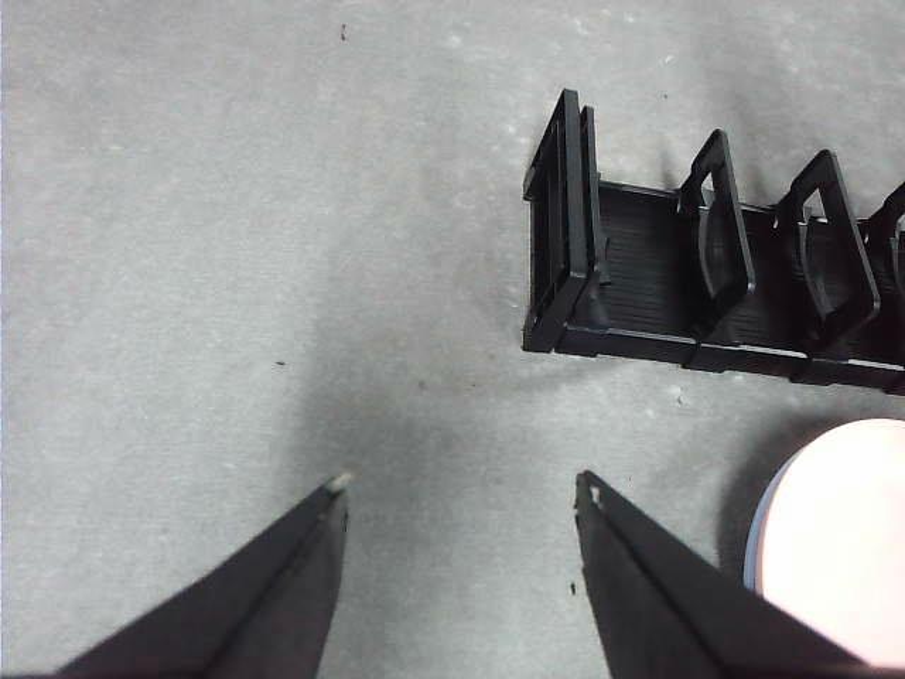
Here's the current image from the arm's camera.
1. Please estimate how far the black dish rack at (679,276) lies ahead of the gripper tips along its pointing axis.
Roughly 0.276 m
2. Is the black dish rack at (679,276) found on the right side of the jaws from the camera's view?
Yes
